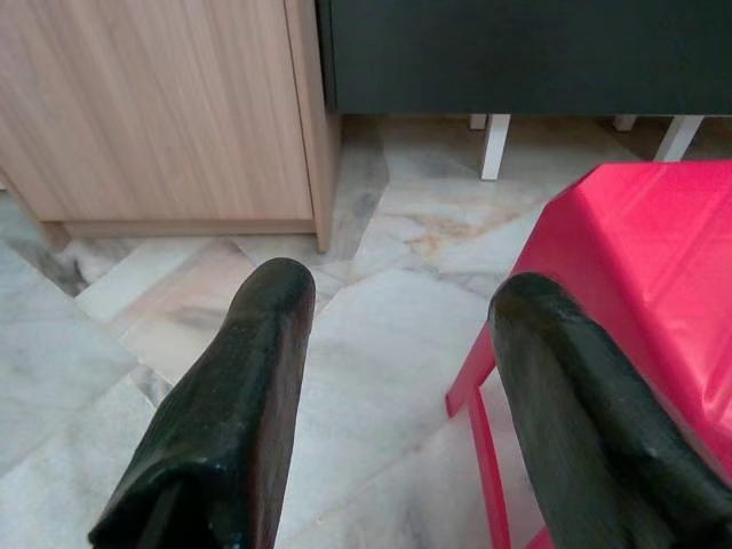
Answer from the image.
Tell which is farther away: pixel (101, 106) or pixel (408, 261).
Pixel (408, 261).
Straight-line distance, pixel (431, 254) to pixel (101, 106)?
Roughly 62.5 cm.
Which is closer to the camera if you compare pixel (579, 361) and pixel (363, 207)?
Pixel (579, 361).
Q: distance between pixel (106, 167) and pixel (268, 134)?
Roughly 29.8 cm.
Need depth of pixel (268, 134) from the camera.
Roughly 74.6 cm.
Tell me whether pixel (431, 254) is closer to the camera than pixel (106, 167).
No.
